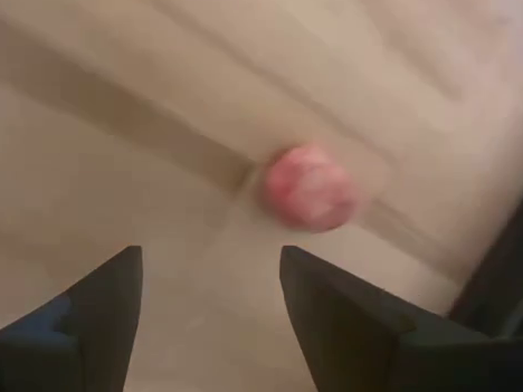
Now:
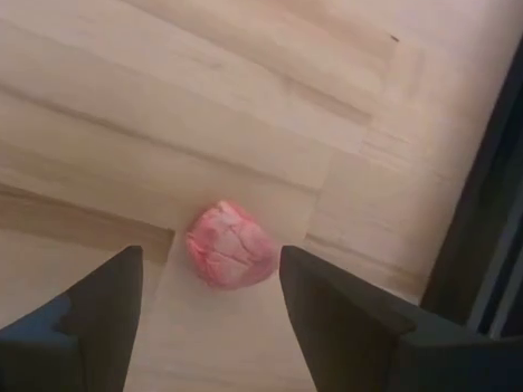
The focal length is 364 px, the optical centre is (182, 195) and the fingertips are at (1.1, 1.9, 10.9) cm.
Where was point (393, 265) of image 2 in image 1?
[447, 249]
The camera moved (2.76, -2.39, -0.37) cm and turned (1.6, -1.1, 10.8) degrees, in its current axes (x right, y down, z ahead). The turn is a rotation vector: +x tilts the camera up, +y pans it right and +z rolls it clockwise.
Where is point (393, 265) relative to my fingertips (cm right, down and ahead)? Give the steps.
Same point in image 1: (447, 249)
Lens distortion: small
Without the rotation = (447, 249) rotated by (-1.6, 1.1, -10.8) degrees = (465, 208)
Disparity in x = 465 - 393 = 72 px
Pixels from centre = 465 - 182 = 283 px
Depth = (focal length × move right - pixels from centre × move ahead) / disparity = (364 × 2.76 - 283 × (-0.37)) / 72 = (1004.64 - (-104.71)) / 72 = 1109.35 / 72 = 15.4 cm
Right of the camera = (x - centre x) × depth / focal length = (393 - 182) × 15.4 / 364 = 8.9 cm
Down from the camera = (y - centre y) × depth / focal length = (265 - 195) × 15.4 / 364 = 3.0 cm
From the fingertips = (right, down, depth) - fingertips = (8.9, 3.0, 15.4) - (1.1, 1.9, 10.9) = (7.8, 1.1, 4.5) cm
Would closing now pinch that exact spot? no
